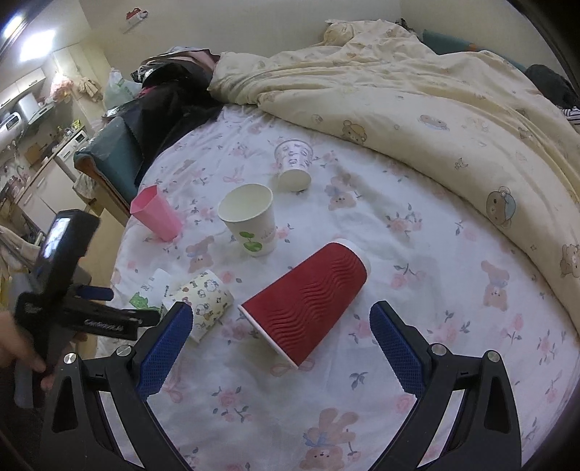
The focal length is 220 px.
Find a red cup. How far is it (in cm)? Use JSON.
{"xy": [308, 301], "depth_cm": 18.6}
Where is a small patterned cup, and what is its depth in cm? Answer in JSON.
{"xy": [294, 163], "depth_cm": 33.2}
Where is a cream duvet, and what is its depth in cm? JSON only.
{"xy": [417, 98], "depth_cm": 33.0}
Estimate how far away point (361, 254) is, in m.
0.22
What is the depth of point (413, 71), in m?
0.44
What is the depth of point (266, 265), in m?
0.30
